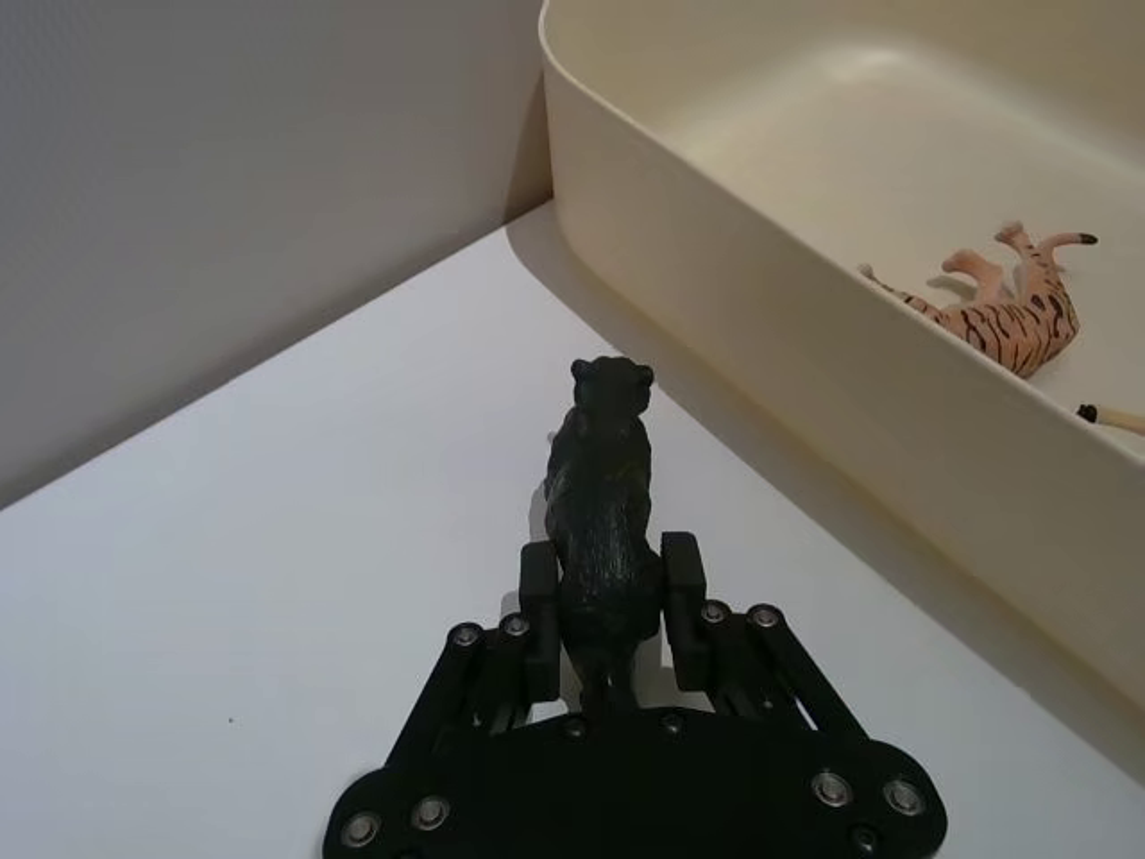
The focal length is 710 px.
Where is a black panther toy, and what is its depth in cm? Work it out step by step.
Position in the image: (603, 493)
Opposite edges: (548, 536), (647, 533)
Apparent size = sqrt((647 - 548)^2 + (536 - 533)^2) = 99 px
Real size: about 2.3 cm
Distance from the camera = focal length * real size / apparent size = 710 * 2.3 / 99 = 16.5 cm
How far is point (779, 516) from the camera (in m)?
0.211
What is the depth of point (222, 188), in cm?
19.1
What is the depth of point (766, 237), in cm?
17.1
